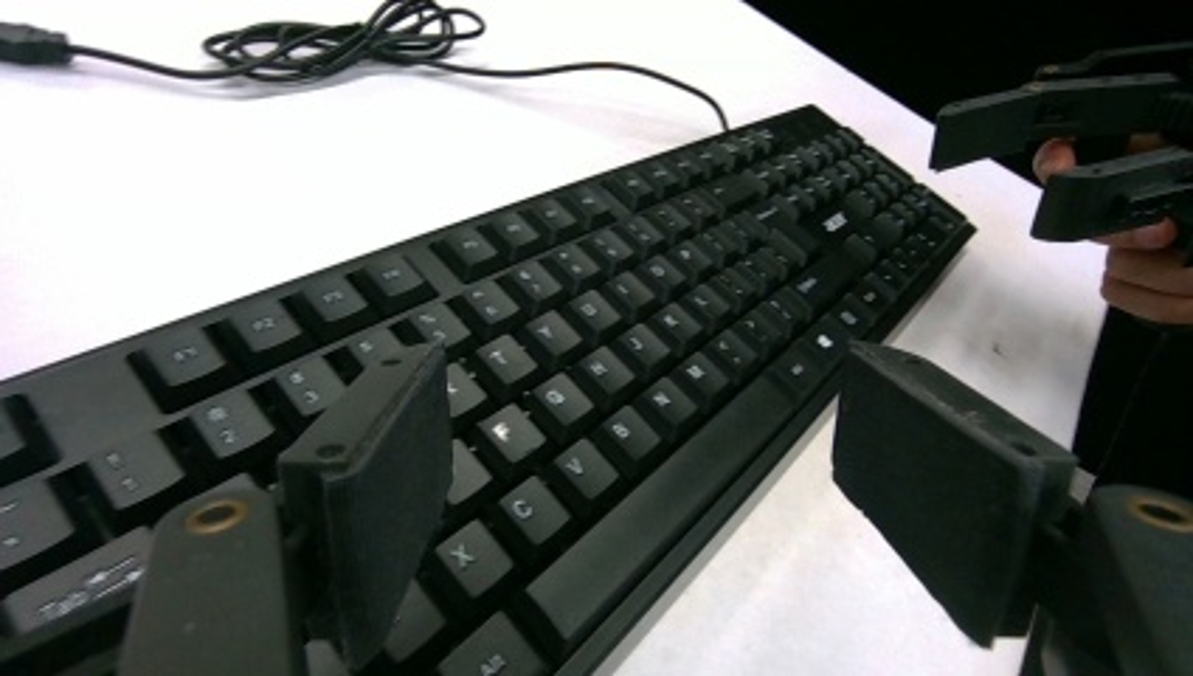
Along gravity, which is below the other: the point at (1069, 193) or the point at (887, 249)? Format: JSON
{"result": "point at (887, 249)"}

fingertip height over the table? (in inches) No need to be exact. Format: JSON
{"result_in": 3}

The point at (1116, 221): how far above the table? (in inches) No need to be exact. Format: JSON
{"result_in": 4}

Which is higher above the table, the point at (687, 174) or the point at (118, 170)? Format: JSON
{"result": "point at (687, 174)"}

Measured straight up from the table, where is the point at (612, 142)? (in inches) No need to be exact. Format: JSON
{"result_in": 0}

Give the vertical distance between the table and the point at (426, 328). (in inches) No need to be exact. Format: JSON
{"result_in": 1}

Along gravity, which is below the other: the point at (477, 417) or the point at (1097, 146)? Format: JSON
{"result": "point at (477, 417)"}

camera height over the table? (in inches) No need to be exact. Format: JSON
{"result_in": 6}

